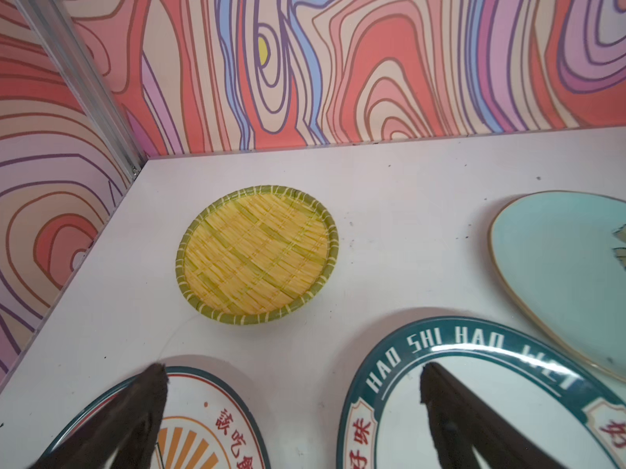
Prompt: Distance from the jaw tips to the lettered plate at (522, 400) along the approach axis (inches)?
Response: approx. 2.4 in

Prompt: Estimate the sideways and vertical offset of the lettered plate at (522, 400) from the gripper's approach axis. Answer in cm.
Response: right: 17.3 cm / down: 10.8 cm

